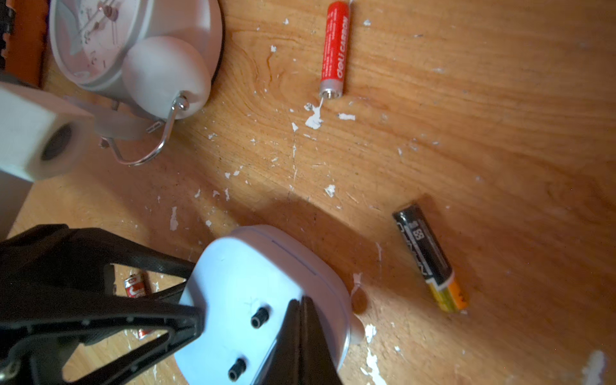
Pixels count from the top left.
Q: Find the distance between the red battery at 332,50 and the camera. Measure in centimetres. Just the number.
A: 12.2
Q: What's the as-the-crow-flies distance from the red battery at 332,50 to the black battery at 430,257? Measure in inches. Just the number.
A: 4.5
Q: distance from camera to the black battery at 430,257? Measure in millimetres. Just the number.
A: 103
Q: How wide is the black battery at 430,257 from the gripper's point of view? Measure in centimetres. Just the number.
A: 1.3
